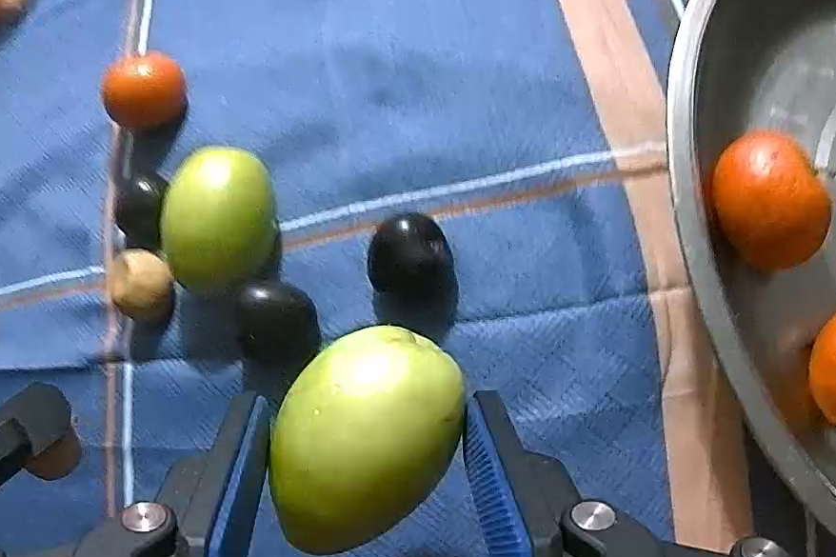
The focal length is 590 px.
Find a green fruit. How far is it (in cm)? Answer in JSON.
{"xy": [370, 421], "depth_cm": 10.6}
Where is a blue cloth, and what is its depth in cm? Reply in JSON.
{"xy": [354, 0], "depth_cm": 22.5}
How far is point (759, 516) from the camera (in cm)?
13.3
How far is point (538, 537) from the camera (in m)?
0.070
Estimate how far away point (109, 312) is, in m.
0.227
